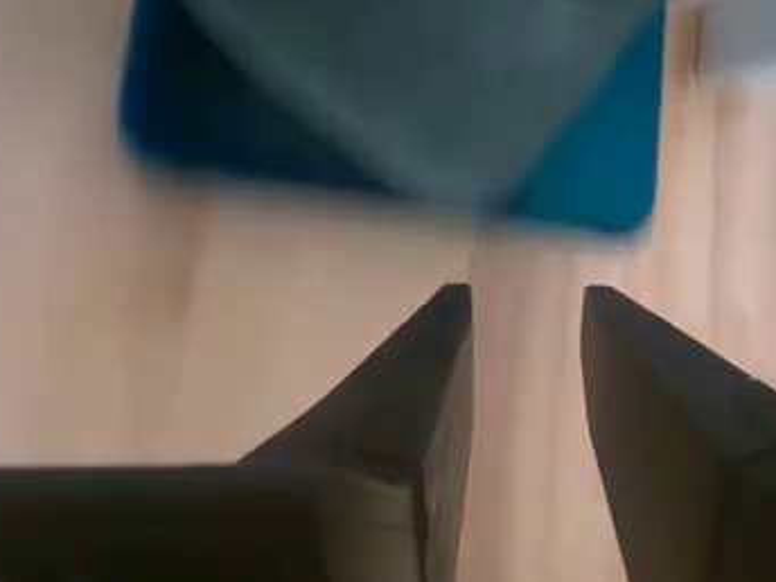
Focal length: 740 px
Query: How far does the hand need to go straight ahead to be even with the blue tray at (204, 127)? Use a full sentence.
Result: The approach depth from the fingertips to the blue tray at (204, 127) is about 6.1 inches.
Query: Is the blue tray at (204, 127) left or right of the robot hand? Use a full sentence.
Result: To bring the tool in line with the blue tray at (204, 127), nudge it left.
